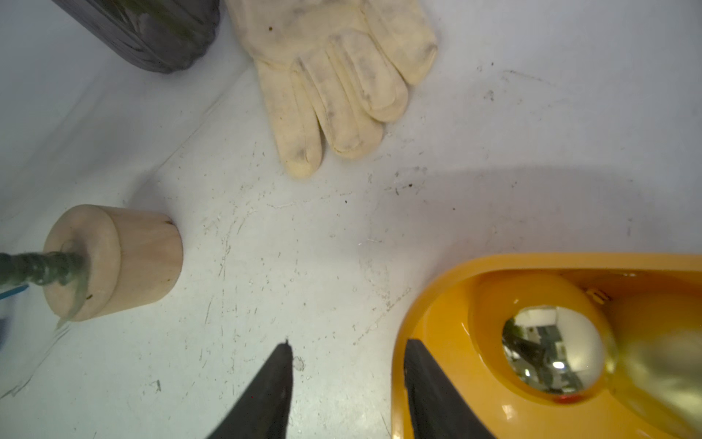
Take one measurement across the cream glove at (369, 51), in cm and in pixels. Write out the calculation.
True span ≈ 13.1 cm
Edge pixels: (261, 90), (432, 30)
Apparent span = sqrt((432 - 261)^2 + (90 - 30)^2) = 181 px
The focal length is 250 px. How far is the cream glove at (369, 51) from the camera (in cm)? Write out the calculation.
Distance = focal length * true span / apparent span = 250 * 13.1 / 181 = 18.1 cm
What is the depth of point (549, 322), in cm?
10.2
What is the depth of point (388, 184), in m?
0.177
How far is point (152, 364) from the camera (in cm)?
20.9
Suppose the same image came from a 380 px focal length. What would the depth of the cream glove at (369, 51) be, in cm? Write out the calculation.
Distance = focal length * true span / apparent span = 380 * 13.1 / 181 = 27.5 cm
